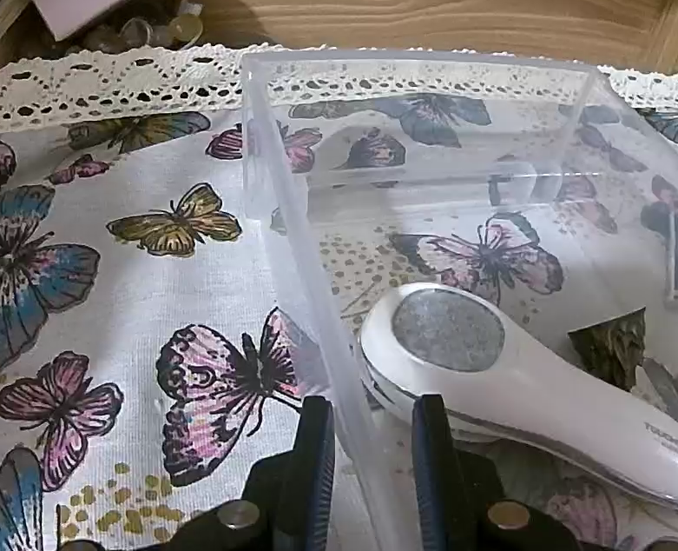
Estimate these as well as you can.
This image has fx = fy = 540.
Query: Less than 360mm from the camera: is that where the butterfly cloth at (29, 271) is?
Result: Yes
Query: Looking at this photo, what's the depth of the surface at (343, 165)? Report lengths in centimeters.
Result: 23cm
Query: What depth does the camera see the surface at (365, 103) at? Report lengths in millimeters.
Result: 204mm
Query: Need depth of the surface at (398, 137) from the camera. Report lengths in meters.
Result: 0.22m
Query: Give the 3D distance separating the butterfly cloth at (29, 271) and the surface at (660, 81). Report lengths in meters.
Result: 0.45m
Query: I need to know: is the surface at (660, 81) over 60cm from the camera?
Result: No
